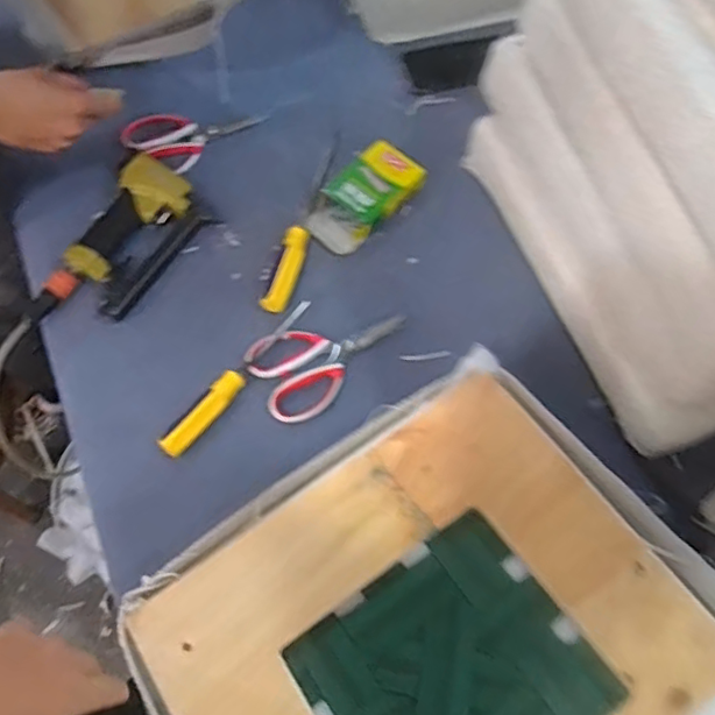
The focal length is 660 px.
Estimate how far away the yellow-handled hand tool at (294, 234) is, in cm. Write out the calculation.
Opposite edges: (338, 133), (268, 313)
Actual span across the line of sight: about 24.9 cm
Span in the image = sqrt((338 - 268)^2 + (313 - 133)^2) = 193 px
Depth = focal length * actual span / span in the image = 660 * 24.9 / 193 = 85.2 cm
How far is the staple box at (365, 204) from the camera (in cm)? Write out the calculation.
Opposite edges: (315, 239), (406, 154)
Actual span across the line of sight: about 16.1 cm
Span in the image = sqrt((406 - 315)^2 + (239 - 154)^2) = 125 px
Depth = focal length * actual span / span in the image = 660 * 16.1 / 125 = 85.0 cm
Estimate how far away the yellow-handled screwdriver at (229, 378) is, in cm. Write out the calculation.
Opposite edges: (309, 301), (165, 453)
Actual span across the line of sight: about 23.8 cm
Span in the image = sqrt((309 - 165)^2 + (453 - 301)^2) = 209 px
Depth = focal length * actual span / span in the image = 660 * 23.8 / 209 = 75.2 cm
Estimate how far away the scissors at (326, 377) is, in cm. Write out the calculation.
Opposite edges: (249, 348), (400, 327)
Actual span across the line of sight: about 17.8 cm
Span in the image = sqrt((400 - 249)^2 + (348 - 327)^2) = 152 px
Depth = focal length * actual span / span in the image = 660 * 17.8 / 152 = 77.3 cm
